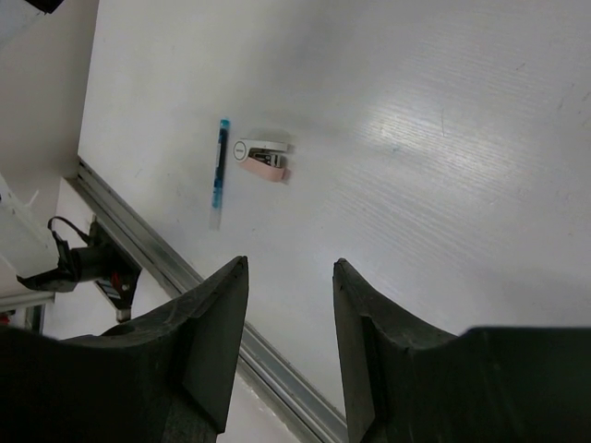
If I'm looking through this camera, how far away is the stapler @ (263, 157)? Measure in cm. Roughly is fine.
About 39 cm from the camera.
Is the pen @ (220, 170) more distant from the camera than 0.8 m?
Nope.
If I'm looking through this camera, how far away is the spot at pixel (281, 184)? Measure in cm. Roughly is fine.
Its depth is about 40 cm.
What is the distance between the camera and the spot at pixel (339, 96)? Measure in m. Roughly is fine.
I'd estimate 0.35 m.
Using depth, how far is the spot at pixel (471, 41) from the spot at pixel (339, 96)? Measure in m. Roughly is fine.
roughly 0.12 m
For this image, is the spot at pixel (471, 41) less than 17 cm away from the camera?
Nope.
